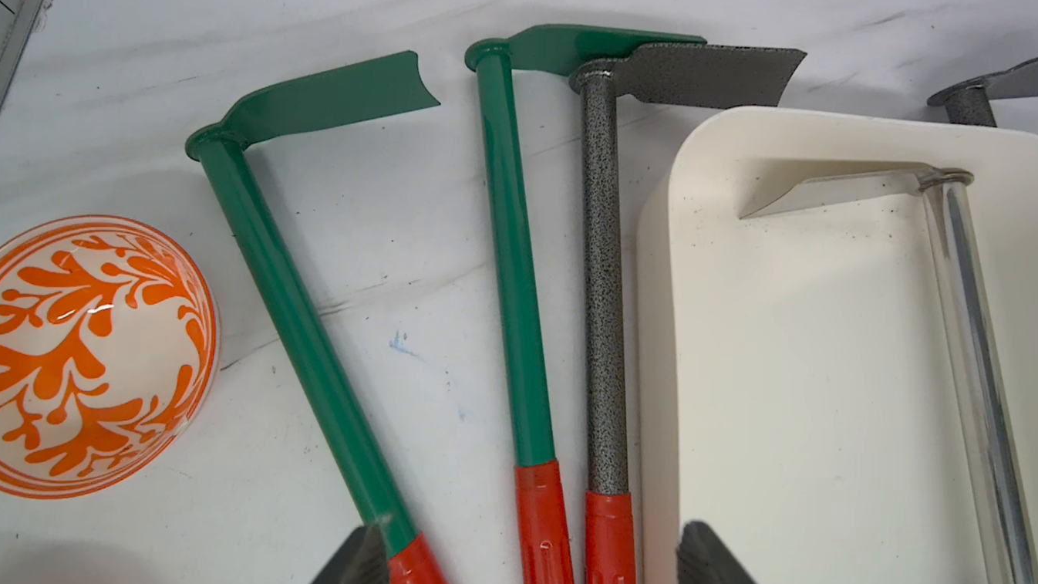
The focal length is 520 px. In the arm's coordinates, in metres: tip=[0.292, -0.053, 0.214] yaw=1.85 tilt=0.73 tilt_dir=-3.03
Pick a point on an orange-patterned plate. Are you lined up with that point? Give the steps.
Orange-patterned plate: pixel (77, 337)
Going straight down, the gripper lands at: (455, 443)
Error right in the image ≈ -0.190 m
Error up in the image ≈ 0.051 m
Image right, in the arm's axes = (cos(yaw), sin(yaw)) = (cos(1.85), sin(1.85)) = (-0.276, 0.961)
Image up, in the arm's axes = (-sin(yaw), cos(yaw)) = (-0.961, -0.276)
Move = error right * image right + error up * image up = -0.190 * (-0.276, 0.961) + 0.051 * (-0.961, -0.276) = (0.003, -0.197) m
Goal = tip + move = (0.292, -0.053) + (0.003, -0.197) = (0.295, -0.250) m
Distance to move = sqrt(0.003^2 + (-0.197)^2) = 0.197 m
Lined up (within 0.02 m)? 0.197 >= 0.02, so no
